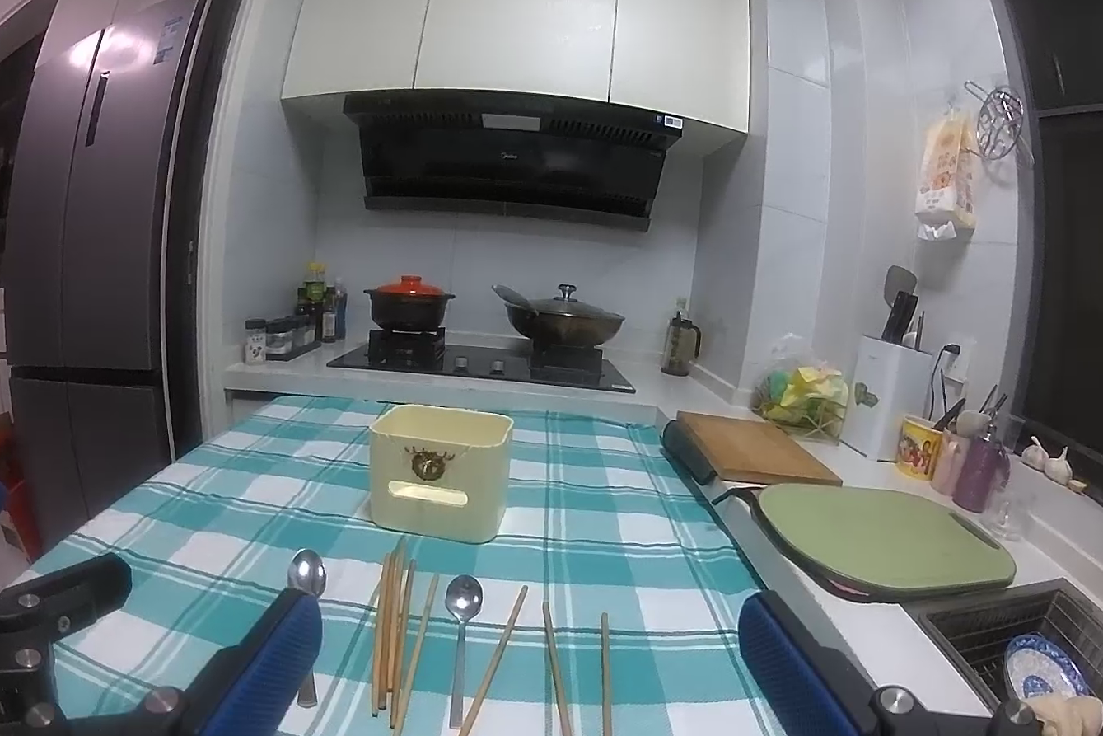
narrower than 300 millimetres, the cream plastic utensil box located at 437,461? Yes.
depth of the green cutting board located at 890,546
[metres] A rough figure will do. 0.49 metres.
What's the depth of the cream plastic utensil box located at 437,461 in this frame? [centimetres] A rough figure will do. 56 centimetres.
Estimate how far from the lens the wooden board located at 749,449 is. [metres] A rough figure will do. 0.78 metres.
